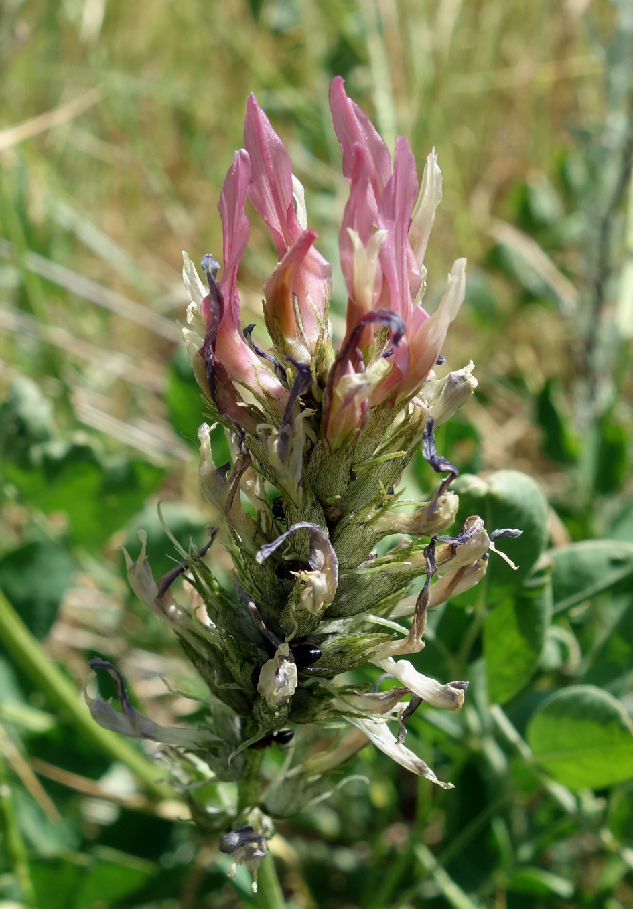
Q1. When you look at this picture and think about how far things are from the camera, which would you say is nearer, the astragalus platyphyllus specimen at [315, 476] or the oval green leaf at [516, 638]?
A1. The astragalus platyphyllus specimen is nearer the lens.

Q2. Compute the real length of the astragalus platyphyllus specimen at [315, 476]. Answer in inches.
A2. That's around 3.4 in.

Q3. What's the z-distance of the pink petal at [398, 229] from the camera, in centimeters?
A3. Depth: 13.9 cm.

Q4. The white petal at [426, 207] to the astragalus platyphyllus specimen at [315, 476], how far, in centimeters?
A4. Around 3.2 cm.

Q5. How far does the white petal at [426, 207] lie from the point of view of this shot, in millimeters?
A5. It's 145 mm away.

